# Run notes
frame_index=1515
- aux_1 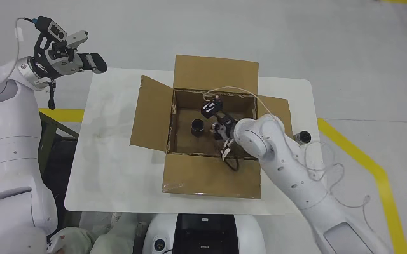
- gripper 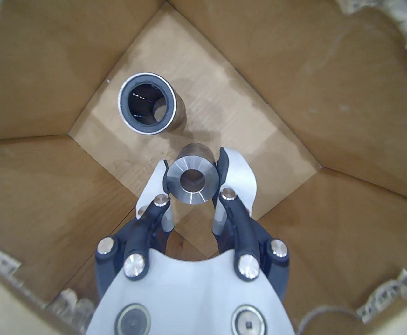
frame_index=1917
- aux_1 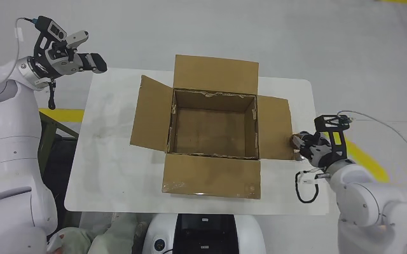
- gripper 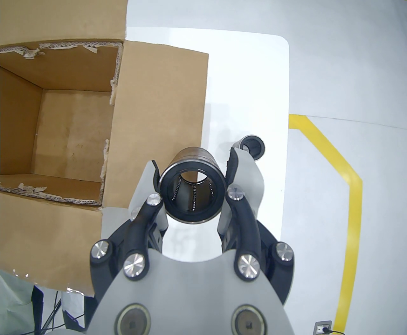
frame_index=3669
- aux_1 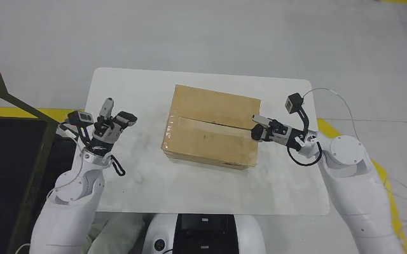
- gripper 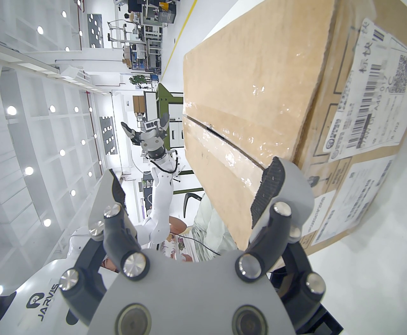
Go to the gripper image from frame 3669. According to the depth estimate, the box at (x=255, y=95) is 119 millimeters from the camera.
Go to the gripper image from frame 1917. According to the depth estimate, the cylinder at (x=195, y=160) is 102 millimeters from the camera.
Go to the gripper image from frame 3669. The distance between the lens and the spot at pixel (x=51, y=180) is 4002 millimeters.
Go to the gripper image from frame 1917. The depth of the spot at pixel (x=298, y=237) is 894 millimeters.
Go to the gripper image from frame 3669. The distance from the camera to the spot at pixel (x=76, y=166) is 5144 millimeters.
